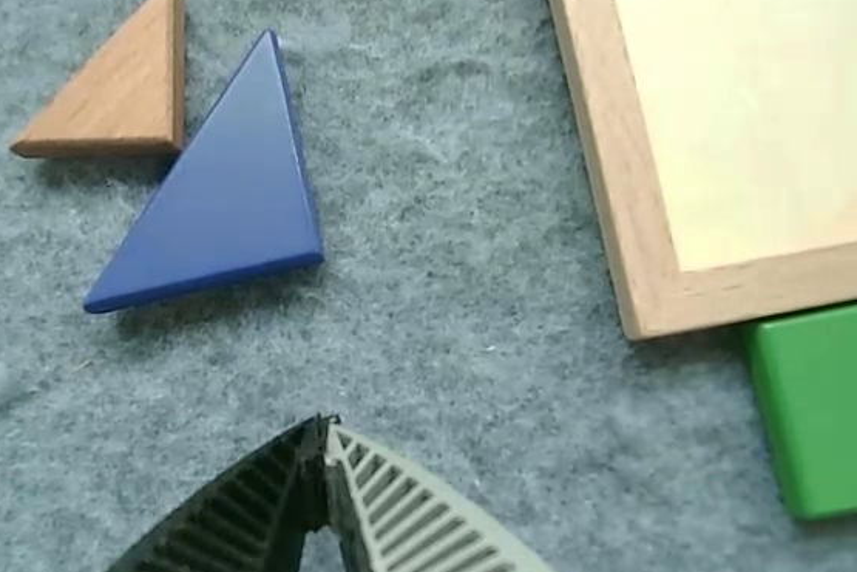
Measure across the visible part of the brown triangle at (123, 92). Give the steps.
Physical size ≈ 2.5 cm
Edge pixels: (89, 59), (181, 147)
Size in pixels = √((181 − 89)² + (147 − 59)²) = 127 px
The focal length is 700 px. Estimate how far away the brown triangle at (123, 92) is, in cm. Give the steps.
Depth = focal length × physical size / size in pixels = 700 × 2.5 / 127 = 13.8 cm
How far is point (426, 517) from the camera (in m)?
0.099
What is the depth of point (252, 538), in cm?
9.8
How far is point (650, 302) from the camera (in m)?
0.125
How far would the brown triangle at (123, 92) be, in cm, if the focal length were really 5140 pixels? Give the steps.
Depth = focal length × physical size / size in pixels = 5140 × 2.5 / 127 = 101.2 cm
